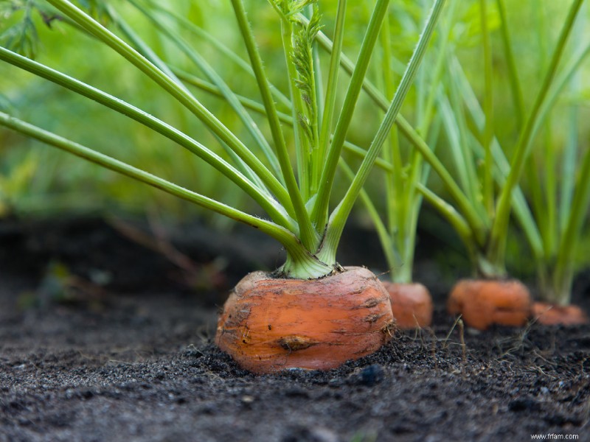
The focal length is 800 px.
The camera is separated from the carrot seen at column 304, row 320 by 0.205 m.
